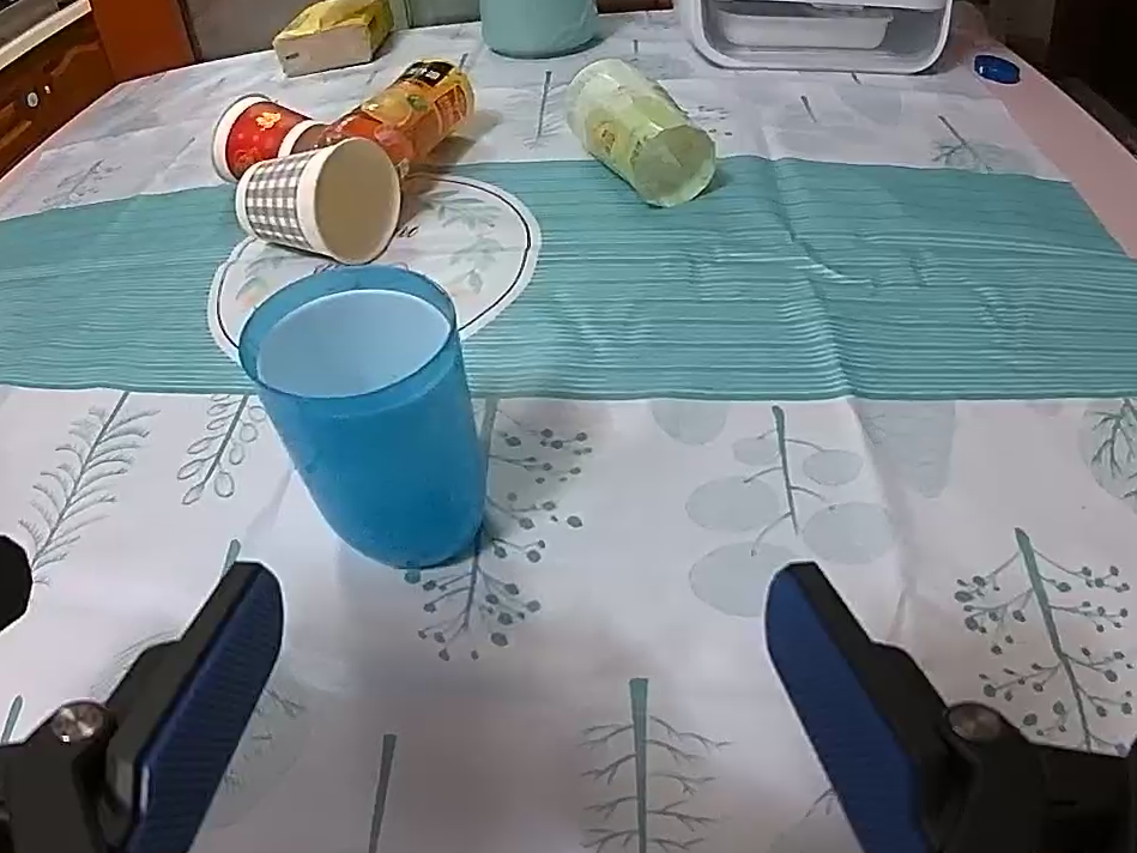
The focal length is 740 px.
Report the longest visible dimension of the blue translucent cup located at (351, 355). Round it. -> 11cm
Along the viewing direction, how far away is the blue translucent cup located at (351, 355)? Round it. -> 22cm
Determine whether the blue translucent cup located at (351, 355) is wider than 10cm. Yes or no? -> No
